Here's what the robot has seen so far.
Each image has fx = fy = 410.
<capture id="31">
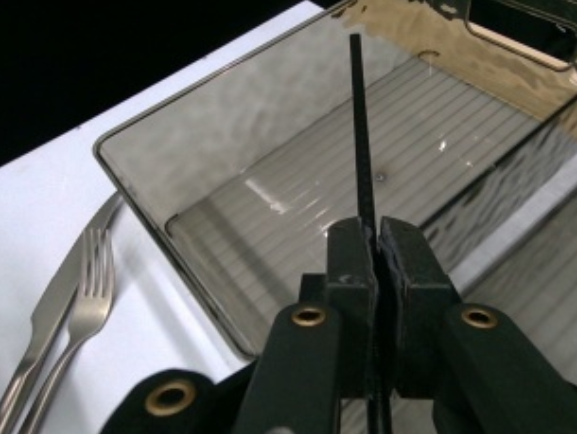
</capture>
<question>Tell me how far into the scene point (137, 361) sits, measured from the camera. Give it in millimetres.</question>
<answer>229</answer>
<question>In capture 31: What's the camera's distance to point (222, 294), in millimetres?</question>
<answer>236</answer>
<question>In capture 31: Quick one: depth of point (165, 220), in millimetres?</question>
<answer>277</answer>
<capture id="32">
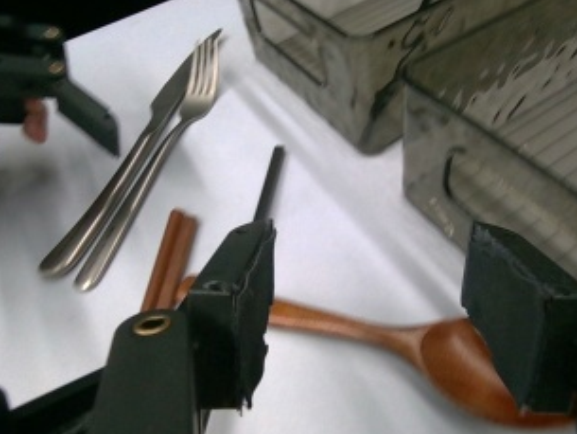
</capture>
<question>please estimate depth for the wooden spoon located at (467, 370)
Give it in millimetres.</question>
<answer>151</answer>
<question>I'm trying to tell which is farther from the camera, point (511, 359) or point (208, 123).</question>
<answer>point (208, 123)</answer>
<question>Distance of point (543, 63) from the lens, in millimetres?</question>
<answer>214</answer>
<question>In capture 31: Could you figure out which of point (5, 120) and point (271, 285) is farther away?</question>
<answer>point (5, 120)</answer>
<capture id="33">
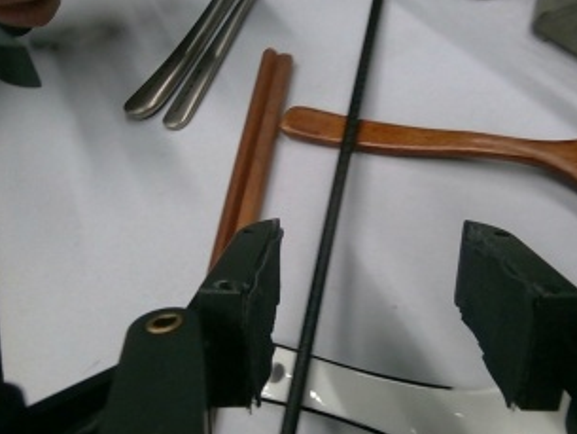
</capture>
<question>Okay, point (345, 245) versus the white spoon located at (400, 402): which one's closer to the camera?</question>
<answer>white spoon located at (400, 402)</answer>
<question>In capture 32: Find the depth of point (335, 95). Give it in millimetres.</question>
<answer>231</answer>
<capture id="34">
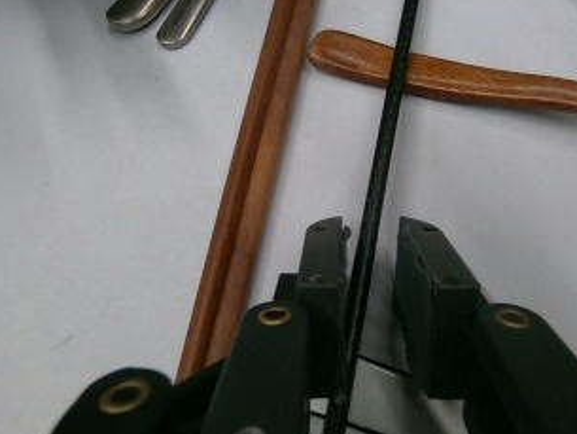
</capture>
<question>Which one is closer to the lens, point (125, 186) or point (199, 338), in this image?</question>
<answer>point (199, 338)</answer>
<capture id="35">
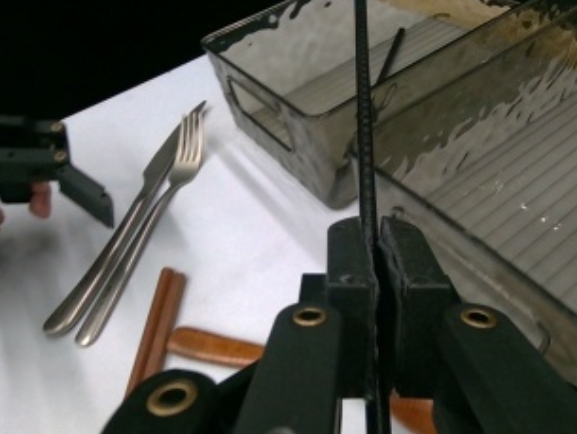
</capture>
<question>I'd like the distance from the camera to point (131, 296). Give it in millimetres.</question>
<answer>270</answer>
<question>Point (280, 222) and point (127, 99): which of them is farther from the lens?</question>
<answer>point (127, 99)</answer>
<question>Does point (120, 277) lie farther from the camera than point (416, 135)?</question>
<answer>yep</answer>
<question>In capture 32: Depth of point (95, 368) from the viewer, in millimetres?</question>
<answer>201</answer>
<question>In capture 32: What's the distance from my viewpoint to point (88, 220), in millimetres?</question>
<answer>252</answer>
